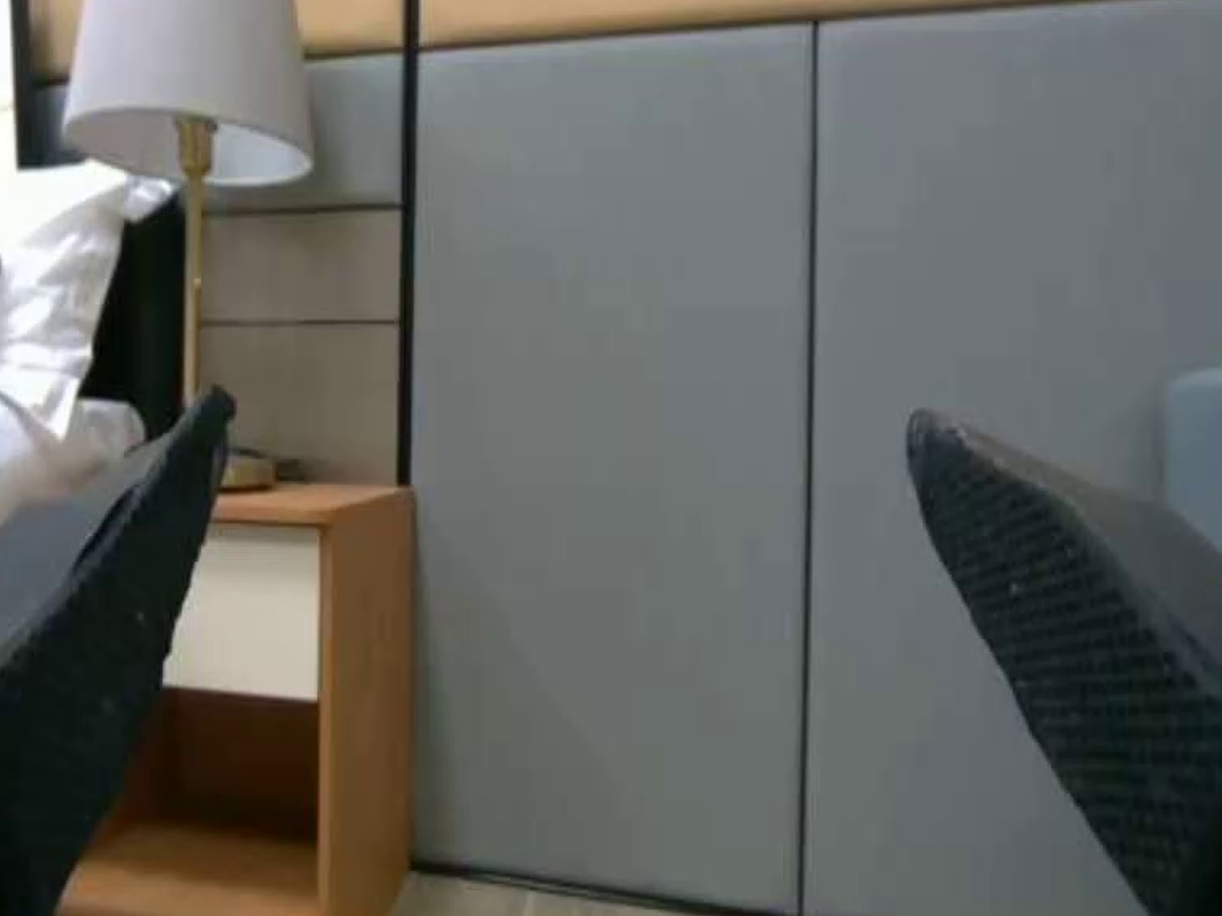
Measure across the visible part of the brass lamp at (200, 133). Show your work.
Actual span ≈ 30.6 cm
Edge pixels: (78, 149), (310, 120)
Span in the image = √((310 − 78)² + (149 − 120)²) = 234 px
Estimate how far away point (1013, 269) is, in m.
0.98
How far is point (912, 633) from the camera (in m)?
1.01
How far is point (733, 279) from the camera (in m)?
1.05
